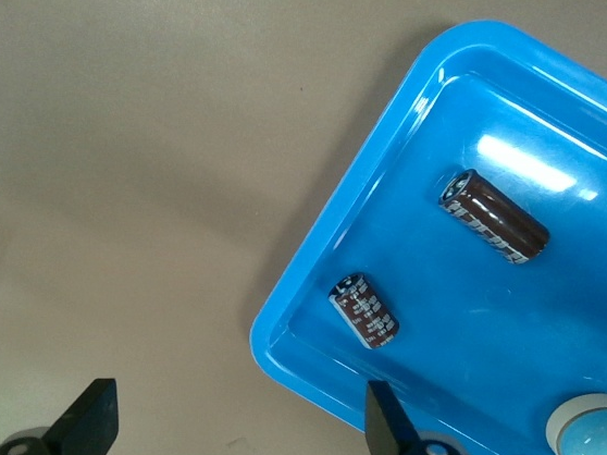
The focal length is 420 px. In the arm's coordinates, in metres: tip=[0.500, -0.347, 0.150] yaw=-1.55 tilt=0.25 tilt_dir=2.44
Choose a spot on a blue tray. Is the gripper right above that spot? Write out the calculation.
Blue tray: at (499, 342)
Where the gripper would land: (283, 285)
Offset right in the picture ≈ 0.153 m
Offset up in the picture ≈ -0.049 m
Picture right, in the arm's axes = (cos(yaw), sin(yaw)) = (cos(-1.55), sin(-1.55)) = (0.021, -1.000)
Picture up, in the arm's axes = (-sin(yaw), cos(yaw)) = (1.000, 0.021)
Move = offset right × picture right + offset up × picture up = 0.153 × (0.021, -1.000) + (-0.049) × (1.000, 0.021) = (-0.046, -0.154) m
New position = tip + move = (0.500, -0.347) + (-0.046, -0.154) = (0.454, -0.501) m
Length of the move = √((-0.046)² + (-0.154)²) = 0.161 m
Lined up (within 0.02 m)? 0.161 ≥ 0.02, so no
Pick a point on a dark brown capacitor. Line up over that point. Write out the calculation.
Dark brown capacitor: at (471, 198)
Where the gripper would land: (283, 285)
Offset right in the picture ≈ 0.113 m
Offset up in the picture ≈ 0.061 m
Picture right, in the arm's axes = (cos(yaw), sin(yaw)) = (cos(-1.55), sin(-1.55)) = (0.021, -1.000)
Picture up, in the arm's axes = (-sin(yaw), cos(yaw)) = (1.000, 0.021)
Move = offset right × picture right + offset up × picture up = 0.113 × (0.021, -1.000) + 0.061 × (1.000, 0.021) = (0.063, -0.112) m
New position = tip + move = (0.500, -0.347) + (0.063, -0.112) = (0.563, -0.459) m
Length of the move = √(0.063² + (-0.112)²) = 0.129 m
Lined up before moving (within 0.02 m)? 0.129 ≥ 0.02, so no
